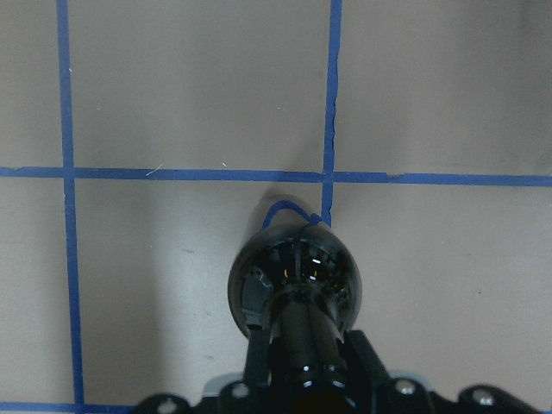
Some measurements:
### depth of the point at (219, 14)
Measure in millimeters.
351 millimeters

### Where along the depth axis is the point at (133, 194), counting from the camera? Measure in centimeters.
37.3 centimeters

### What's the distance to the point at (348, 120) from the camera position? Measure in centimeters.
36.4 centimeters

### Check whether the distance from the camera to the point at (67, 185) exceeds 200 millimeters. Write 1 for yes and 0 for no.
1

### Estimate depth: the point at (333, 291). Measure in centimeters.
19.9 centimeters

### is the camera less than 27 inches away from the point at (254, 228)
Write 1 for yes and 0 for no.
1

